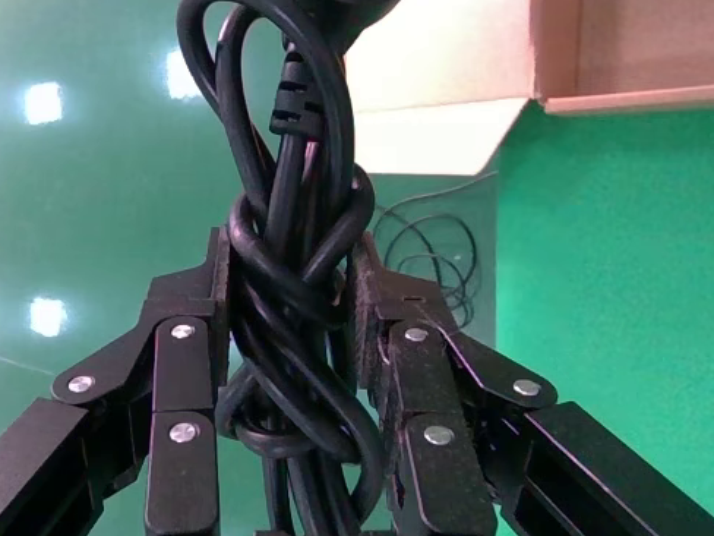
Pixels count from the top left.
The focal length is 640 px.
Relative to the surface at (458, 79), the surface at (116, 189) is further back by 20.0 centimeters.
Between the surface at (307, 31) and the surface at (458, 79), the distance is 34.4 centimeters.
The actual distance between the surface at (509, 68) and the surface at (271, 10) is close to 33.9 centimeters.
The depth of the surface at (307, 31) is 13.5 centimeters.
In camera coordinates, the surface at (509, 68) has a depth of 44.3 centimeters.
The distance between the lens and the surface at (271, 10) is 13.5 centimeters.
The Euclidean distance from the surface at (116, 189) to the surface at (618, 134) measures 48.6 centimeters.
The z-distance from the camera to the surface at (580, 131) is 42.3 centimeters.
